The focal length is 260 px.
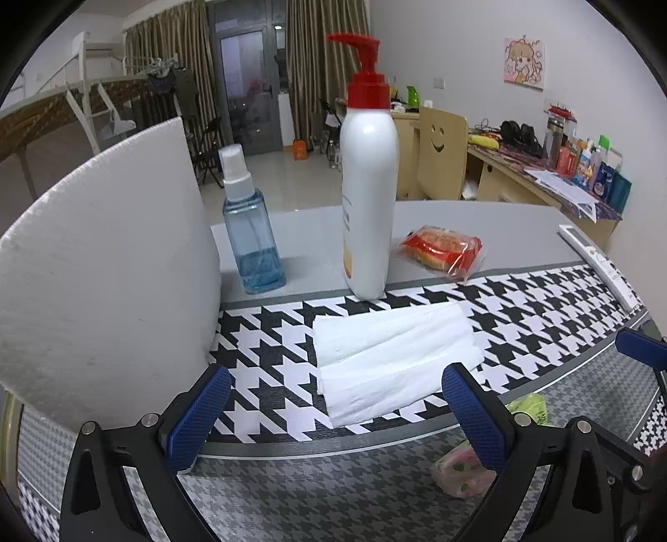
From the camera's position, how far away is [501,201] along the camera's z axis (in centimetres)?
66.7

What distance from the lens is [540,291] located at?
0.218 meters

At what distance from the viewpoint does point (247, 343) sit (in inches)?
7.56

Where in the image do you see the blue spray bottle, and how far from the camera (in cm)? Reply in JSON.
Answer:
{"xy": [252, 234], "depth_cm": 19.3}

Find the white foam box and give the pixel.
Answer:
[104,271]

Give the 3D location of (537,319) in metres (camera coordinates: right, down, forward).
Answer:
(0.195, 0.028, 0.191)

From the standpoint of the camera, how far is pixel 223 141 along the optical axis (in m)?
2.934

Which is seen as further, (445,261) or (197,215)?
(445,261)

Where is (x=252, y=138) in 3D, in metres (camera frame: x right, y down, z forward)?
(-1.188, -2.169, 3.076)

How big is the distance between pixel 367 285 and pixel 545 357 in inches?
6.88

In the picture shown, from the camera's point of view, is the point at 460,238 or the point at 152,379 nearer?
the point at 152,379

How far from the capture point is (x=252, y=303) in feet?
0.728

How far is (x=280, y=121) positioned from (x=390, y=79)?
159.8 centimetres

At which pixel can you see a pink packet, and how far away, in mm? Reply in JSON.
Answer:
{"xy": [456, 471], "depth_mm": 98}

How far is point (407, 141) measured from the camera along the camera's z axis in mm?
1398

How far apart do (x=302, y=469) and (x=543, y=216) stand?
51.8 centimetres

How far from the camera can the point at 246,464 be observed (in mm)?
126

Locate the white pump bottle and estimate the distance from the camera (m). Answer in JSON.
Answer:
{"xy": [369, 188], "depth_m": 0.148}

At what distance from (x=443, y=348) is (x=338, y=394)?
0.080 metres

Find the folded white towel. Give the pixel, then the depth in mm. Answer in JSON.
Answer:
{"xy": [396, 367], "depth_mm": 159}

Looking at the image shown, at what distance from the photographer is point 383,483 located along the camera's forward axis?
0.117 metres

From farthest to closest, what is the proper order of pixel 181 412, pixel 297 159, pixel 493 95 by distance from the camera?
pixel 297 159 > pixel 493 95 > pixel 181 412
